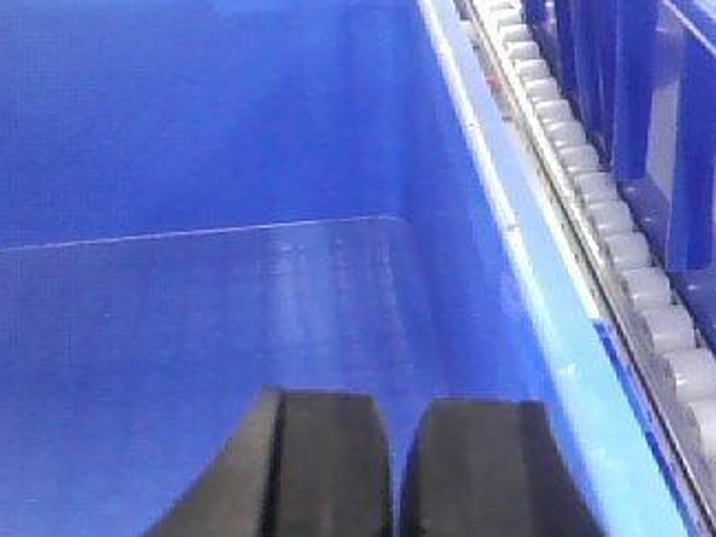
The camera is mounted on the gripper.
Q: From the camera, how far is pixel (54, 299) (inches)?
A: 22.9
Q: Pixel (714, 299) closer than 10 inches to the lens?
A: no
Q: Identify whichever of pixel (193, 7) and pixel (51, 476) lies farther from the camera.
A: pixel (193, 7)
